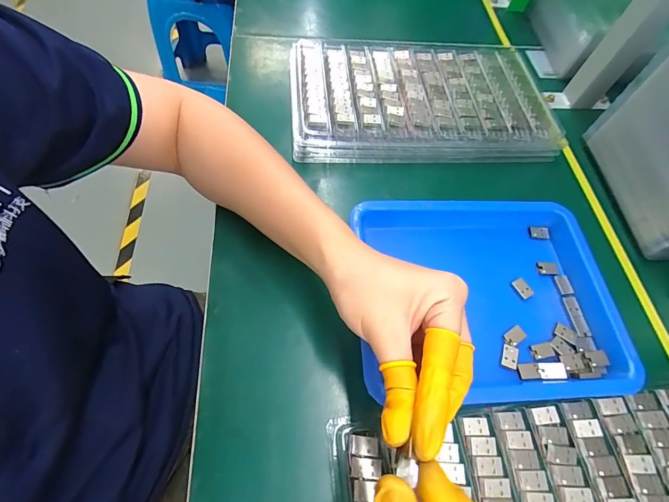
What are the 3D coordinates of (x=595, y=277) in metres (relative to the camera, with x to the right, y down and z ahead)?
(0.231, 0.023, 0.302)

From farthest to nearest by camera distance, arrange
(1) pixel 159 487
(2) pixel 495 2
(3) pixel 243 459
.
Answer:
(2) pixel 495 2 → (1) pixel 159 487 → (3) pixel 243 459

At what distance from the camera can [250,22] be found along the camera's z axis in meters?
0.48

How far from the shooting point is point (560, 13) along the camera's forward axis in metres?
0.53

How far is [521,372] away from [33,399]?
0.35 meters

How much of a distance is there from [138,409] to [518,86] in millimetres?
535

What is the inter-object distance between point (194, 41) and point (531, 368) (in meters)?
1.79

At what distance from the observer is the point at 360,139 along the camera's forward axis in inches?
13.85

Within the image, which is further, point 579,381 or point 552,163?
point 552,163

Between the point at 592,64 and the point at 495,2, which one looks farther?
the point at 495,2

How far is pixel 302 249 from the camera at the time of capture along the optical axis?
0.769 ft

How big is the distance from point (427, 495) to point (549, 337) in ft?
0.64

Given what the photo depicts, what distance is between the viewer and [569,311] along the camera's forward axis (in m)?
0.30

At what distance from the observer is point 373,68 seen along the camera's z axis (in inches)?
15.89

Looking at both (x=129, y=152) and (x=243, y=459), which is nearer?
(x=243, y=459)

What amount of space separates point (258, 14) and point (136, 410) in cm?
52.6

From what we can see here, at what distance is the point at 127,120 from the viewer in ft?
0.83

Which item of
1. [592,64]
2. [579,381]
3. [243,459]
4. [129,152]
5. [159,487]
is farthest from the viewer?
[592,64]

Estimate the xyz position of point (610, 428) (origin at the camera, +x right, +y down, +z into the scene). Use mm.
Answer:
(209, 135, 258)

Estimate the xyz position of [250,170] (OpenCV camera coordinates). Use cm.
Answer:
(-6.5, -6.1, 26.2)

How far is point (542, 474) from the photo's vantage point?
0.780 ft

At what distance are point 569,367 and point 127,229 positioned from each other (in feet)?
4.12

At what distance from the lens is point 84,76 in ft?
0.72
